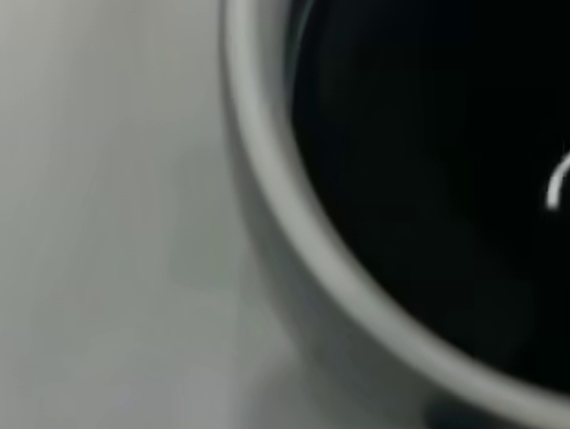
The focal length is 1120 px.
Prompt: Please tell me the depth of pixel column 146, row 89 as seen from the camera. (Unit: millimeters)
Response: 206 mm

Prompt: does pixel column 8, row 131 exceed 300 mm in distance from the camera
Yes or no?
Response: no

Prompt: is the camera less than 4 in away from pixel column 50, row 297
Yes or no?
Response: no

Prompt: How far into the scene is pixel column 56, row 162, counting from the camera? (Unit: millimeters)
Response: 206 mm

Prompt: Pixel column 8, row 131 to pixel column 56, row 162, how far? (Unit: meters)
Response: 0.01 m

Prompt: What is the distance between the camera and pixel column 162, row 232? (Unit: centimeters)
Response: 20 cm

